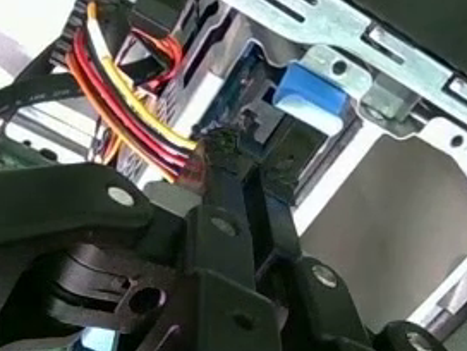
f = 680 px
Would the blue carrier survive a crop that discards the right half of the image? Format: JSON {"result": "no"}
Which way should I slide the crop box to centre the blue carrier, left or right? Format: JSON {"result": "right"}
